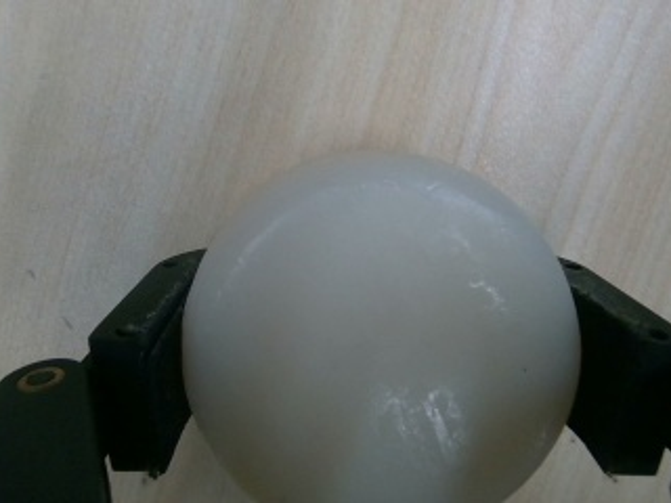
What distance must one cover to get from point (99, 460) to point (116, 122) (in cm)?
7.3

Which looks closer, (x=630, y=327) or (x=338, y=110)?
(x=630, y=327)

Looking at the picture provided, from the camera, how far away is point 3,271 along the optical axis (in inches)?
4.00

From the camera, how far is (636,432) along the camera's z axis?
70 mm

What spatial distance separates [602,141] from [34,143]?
0.125 meters

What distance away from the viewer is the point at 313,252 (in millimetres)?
67

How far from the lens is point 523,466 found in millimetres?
73

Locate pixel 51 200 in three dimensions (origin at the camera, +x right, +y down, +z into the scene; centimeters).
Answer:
(-6.4, -1.1, 10.0)

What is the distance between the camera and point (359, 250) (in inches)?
2.64

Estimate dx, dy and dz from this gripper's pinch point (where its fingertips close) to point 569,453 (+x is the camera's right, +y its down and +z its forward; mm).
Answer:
(51, 43, 0)

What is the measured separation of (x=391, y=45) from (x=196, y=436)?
0.092 meters

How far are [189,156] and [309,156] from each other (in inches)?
1.03

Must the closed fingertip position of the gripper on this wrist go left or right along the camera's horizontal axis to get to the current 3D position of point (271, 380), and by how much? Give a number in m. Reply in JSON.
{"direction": "left", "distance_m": 0.017}

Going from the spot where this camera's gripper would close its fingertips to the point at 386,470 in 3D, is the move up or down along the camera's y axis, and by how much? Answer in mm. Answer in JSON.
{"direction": "down", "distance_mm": 25}

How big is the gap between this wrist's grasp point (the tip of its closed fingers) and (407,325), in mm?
46

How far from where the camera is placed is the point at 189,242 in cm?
10.2

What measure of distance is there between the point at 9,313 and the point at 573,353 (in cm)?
11.8

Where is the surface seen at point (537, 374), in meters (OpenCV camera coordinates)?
(0.031, 0.019, 0.071)

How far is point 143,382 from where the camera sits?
2.61 inches

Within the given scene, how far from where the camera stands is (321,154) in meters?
0.100

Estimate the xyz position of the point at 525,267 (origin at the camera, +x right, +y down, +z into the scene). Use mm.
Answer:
(29, 2, 70)

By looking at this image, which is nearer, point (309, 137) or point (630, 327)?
point (630, 327)

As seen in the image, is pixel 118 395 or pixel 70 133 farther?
pixel 70 133

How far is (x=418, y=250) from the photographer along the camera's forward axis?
67mm

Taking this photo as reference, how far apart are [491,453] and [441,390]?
13 mm
